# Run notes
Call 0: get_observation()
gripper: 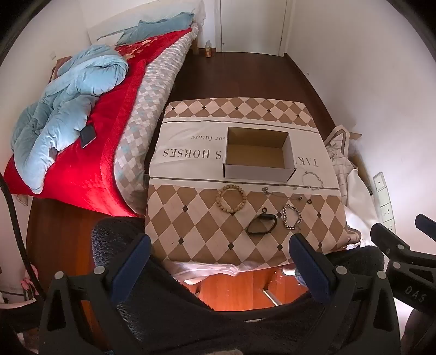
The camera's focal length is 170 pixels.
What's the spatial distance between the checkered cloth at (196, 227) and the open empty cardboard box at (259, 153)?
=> approximately 27.4 cm
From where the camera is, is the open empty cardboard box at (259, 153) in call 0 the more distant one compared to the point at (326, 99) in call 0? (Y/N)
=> N
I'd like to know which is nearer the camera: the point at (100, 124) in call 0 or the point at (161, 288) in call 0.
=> the point at (161, 288) in call 0
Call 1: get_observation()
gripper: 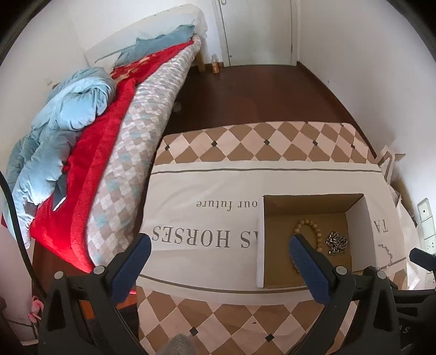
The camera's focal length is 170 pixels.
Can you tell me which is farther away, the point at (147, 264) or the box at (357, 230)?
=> the point at (147, 264)
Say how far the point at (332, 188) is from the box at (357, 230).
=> approximately 10.3 cm
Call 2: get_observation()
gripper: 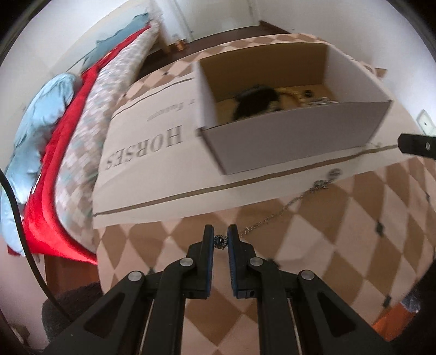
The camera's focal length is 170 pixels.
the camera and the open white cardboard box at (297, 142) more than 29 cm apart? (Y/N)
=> N
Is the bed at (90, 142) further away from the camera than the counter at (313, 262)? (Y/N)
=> Y
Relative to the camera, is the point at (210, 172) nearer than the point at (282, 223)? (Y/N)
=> N
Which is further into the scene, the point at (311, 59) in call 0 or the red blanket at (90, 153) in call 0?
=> the point at (311, 59) in call 0
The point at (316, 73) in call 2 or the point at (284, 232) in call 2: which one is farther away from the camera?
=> the point at (316, 73) in call 2
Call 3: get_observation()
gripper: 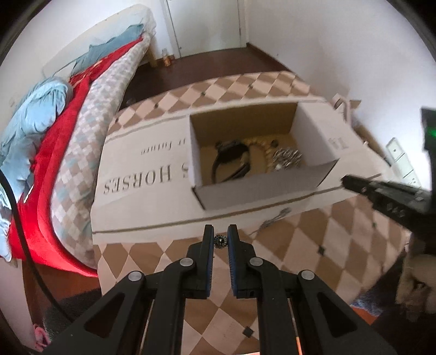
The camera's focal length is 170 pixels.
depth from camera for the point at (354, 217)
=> approximately 19.9 cm
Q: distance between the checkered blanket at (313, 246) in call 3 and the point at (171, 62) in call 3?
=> approximately 220.7 cm
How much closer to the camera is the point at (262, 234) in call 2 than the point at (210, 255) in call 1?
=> 11.9 cm
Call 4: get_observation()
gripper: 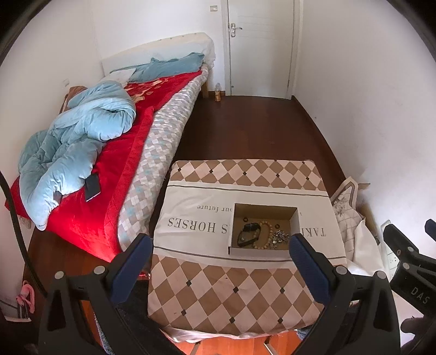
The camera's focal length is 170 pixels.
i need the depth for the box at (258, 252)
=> approximately 37.2 cm
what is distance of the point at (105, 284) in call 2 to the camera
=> approximately 15.5 cm
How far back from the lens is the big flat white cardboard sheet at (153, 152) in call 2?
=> approximately 20.9 cm
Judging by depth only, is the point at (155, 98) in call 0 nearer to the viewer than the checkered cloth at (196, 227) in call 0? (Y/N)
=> N
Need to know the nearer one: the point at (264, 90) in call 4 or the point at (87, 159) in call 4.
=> the point at (87, 159) in call 4
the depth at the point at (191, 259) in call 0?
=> approximately 36.5 cm
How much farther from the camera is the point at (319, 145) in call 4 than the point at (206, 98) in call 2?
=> 125.4 cm
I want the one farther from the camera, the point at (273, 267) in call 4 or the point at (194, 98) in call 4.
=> the point at (194, 98) in call 4
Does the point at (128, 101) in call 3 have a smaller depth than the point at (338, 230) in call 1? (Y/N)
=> N
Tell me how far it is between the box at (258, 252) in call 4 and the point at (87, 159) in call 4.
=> approximately 72.3 cm
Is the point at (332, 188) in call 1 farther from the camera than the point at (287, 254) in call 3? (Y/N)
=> Y
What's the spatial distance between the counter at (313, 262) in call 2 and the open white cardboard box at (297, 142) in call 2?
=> approximately 10.3 cm
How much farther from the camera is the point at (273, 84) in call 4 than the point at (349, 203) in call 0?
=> 125.2 cm
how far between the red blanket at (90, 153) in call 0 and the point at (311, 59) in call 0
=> approximately 190.5 cm
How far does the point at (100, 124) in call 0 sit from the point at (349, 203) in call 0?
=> approximately 115.4 cm
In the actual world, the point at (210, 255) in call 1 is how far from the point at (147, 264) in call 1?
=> approximately 11.9 cm
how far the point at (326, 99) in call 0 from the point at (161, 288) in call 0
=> approximately 162.4 cm
